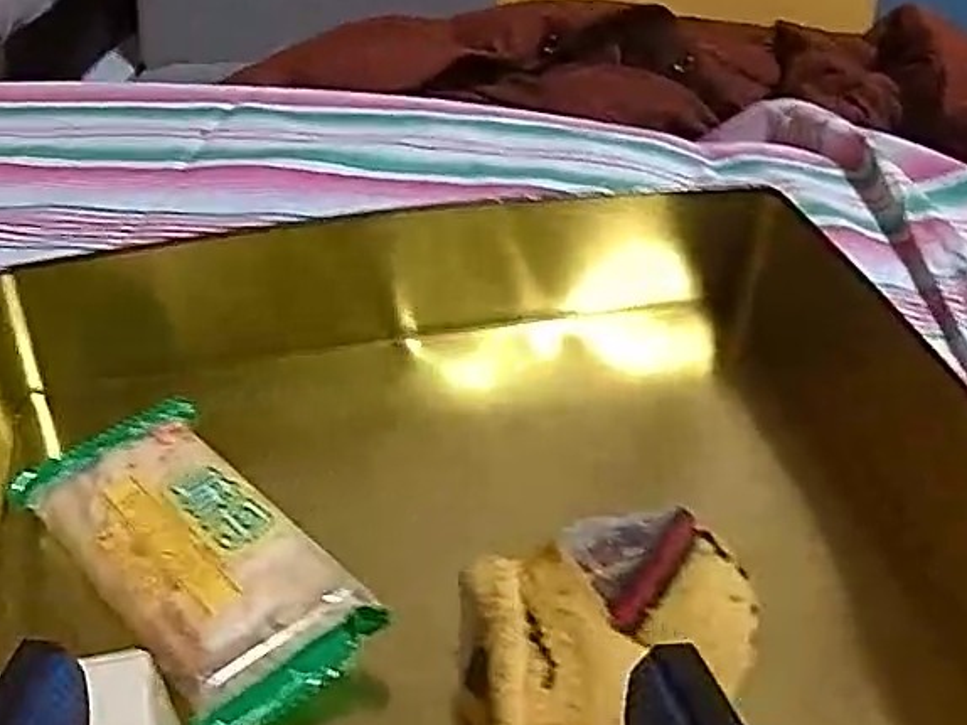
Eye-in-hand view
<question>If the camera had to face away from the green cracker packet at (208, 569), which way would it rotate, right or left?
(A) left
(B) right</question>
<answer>(B)</answer>
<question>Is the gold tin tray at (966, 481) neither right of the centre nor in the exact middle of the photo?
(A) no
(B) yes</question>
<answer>(A)</answer>
